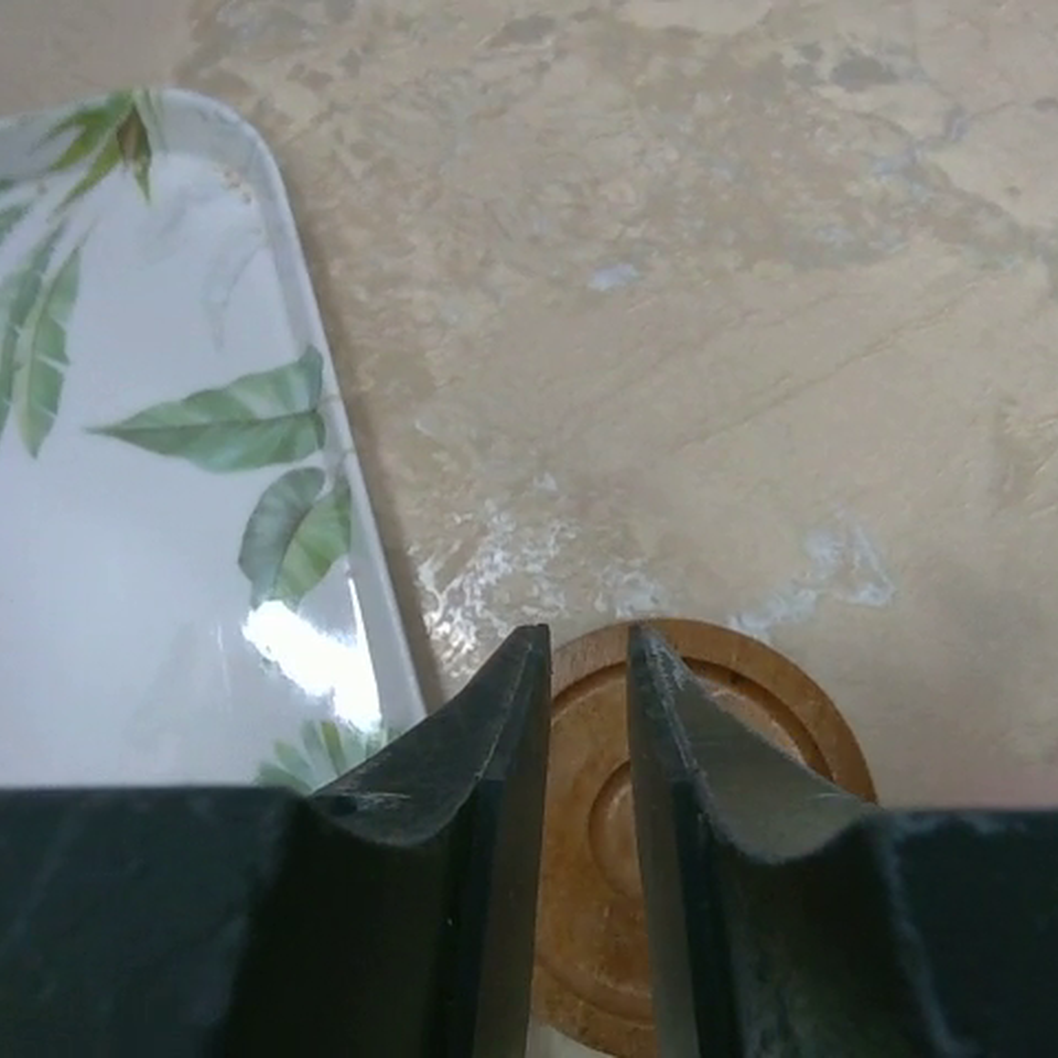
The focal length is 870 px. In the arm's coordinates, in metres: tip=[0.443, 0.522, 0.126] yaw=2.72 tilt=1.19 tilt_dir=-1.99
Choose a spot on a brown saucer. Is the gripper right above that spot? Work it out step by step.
Brown saucer: at (589, 948)
Going straight down, the gripper lands at: (591, 710)
Error right in the picture ~ -0.001 m
Error up in the picture ~ -0.060 m
Picture right, in the arm's axes = (cos(yaw), sin(yaw)) = (cos(2.72), sin(2.72)) = (-0.912, 0.409)
Picture up, in the arm's axes = (-sin(yaw), cos(yaw)) = (-0.409, -0.912)
Move = error right * picture right + error up * picture up = -0.001 * (-0.912, 0.409) + (-0.060) * (-0.409, -0.912) = (0.025, 0.054) m
Target = tip + move = (0.443, 0.522) + (0.025, 0.054) = (0.468, 0.576) m
Length of the move = sqrt(0.025**2 + 0.054**2) = 0.060 m
Lined up (within 0.02 m)? 0.060 >= 0.02, so no
